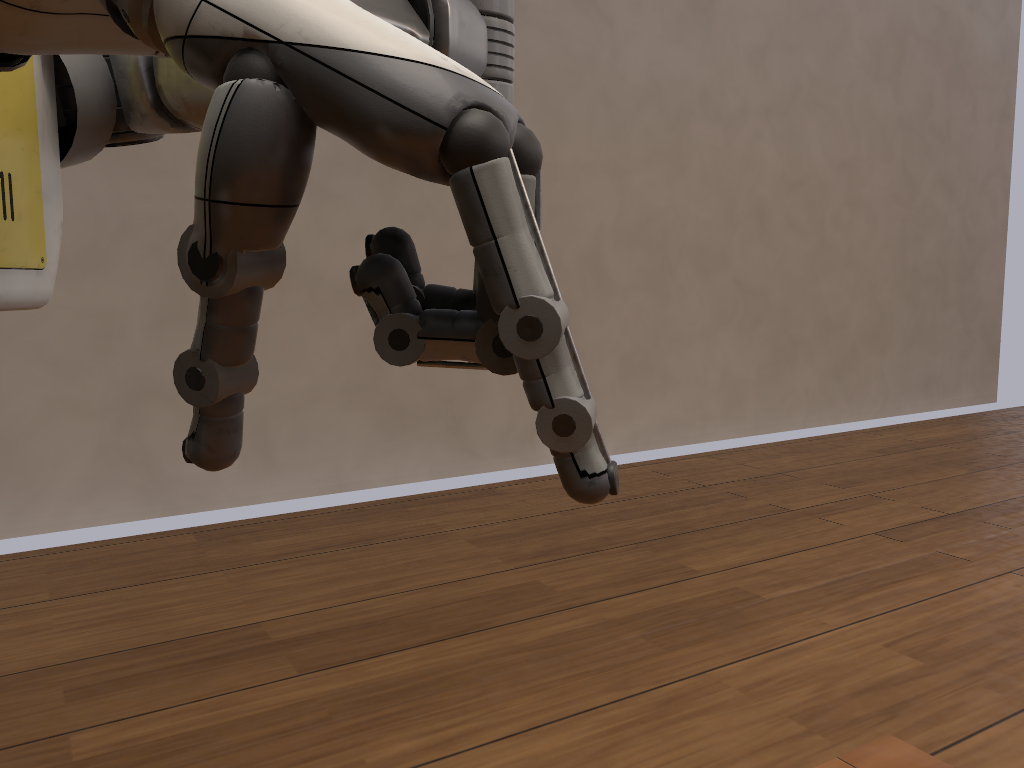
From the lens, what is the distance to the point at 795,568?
10.834 feet

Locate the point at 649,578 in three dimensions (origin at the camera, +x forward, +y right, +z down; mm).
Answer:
(3200, 526, 744)

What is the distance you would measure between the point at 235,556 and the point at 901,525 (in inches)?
117.45

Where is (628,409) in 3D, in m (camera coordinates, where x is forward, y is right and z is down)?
(5.534, 0.770, 0.169)

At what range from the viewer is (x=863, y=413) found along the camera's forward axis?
6.81 meters

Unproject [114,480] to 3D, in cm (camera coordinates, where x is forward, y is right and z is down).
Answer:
(395.8, -188.0, 45.6)

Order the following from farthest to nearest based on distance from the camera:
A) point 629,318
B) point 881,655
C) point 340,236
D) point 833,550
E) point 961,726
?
point 629,318
point 340,236
point 833,550
point 881,655
point 961,726

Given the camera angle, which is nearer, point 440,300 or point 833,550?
point 440,300

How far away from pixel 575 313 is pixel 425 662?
3090 millimetres

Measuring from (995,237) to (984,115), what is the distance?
107.7 centimetres

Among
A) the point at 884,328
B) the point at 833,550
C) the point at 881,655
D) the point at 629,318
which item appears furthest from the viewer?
the point at 884,328

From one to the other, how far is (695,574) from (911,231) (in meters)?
4.91

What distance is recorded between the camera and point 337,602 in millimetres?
2976

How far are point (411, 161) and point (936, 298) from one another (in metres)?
7.89

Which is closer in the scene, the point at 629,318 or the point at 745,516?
the point at 745,516

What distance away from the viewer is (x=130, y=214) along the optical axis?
12.737 feet

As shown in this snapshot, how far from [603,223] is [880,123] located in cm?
284.1

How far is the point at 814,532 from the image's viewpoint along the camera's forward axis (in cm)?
377.7

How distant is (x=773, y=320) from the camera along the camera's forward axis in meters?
6.16

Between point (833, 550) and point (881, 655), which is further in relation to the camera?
point (833, 550)

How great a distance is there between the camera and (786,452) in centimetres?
556.3

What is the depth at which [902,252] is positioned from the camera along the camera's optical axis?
686.8cm

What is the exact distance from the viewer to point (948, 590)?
305.7cm
